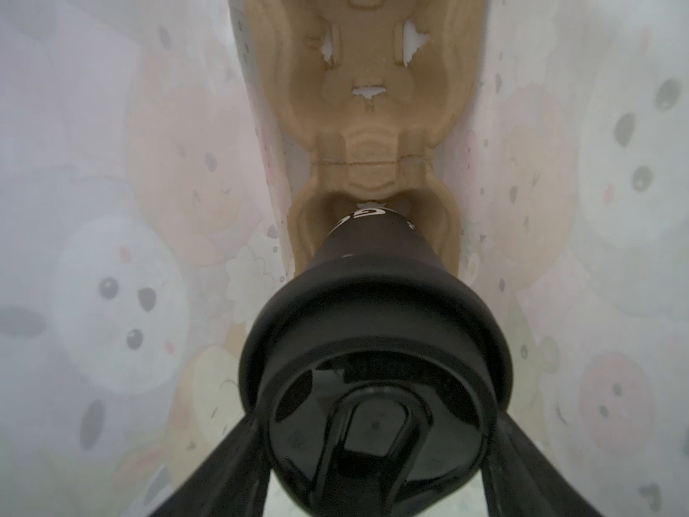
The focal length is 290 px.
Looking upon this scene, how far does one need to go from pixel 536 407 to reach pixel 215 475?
0.20 meters

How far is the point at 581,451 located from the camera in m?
0.16

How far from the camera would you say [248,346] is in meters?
0.09

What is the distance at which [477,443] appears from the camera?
8.2cm

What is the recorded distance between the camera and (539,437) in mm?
182

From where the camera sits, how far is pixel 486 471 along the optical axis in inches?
3.42

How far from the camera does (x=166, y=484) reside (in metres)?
0.23

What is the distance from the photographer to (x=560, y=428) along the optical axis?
17.0cm

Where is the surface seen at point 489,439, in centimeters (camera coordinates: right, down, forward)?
(4.4, 5.1, 8.5)

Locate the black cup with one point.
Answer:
(373, 277)

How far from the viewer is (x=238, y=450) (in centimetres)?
7.9

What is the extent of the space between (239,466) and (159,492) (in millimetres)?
220

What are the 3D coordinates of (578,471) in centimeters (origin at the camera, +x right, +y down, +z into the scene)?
(13.9, 11.8, 16.2)

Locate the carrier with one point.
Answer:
[373,134]
